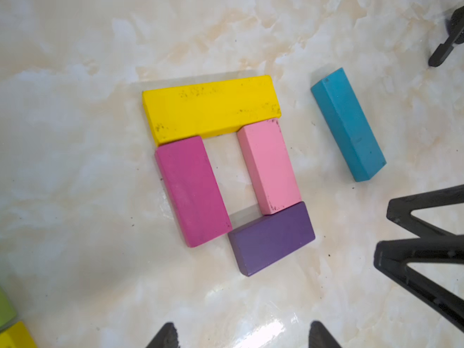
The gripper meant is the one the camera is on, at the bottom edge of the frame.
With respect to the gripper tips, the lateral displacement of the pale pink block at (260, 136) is 1.1 cm to the right.
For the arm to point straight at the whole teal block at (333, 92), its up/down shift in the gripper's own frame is 7.6 cm up.
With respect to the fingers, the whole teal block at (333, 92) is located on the right.
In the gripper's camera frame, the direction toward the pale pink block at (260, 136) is up.
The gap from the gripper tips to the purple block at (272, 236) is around 7.5 cm.
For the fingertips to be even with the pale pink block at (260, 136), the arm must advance 10.4 cm.
